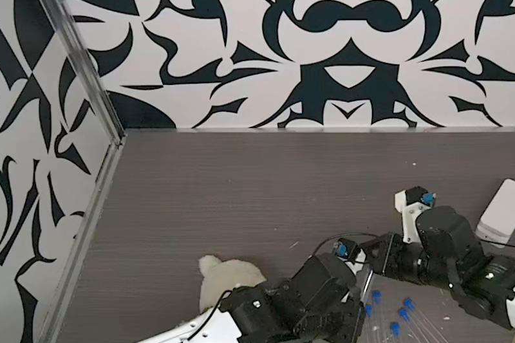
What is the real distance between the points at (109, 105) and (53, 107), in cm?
19.6
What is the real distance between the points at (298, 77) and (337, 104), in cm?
12.3
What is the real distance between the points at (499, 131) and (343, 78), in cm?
44.2
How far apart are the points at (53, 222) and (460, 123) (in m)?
0.977
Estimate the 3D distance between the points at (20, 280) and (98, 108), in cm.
45.1
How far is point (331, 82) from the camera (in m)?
1.163
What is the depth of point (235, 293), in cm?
58.7
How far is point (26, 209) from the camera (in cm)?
92.6
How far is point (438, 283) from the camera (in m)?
0.679
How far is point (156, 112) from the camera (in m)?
1.214
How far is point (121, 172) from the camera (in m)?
1.168
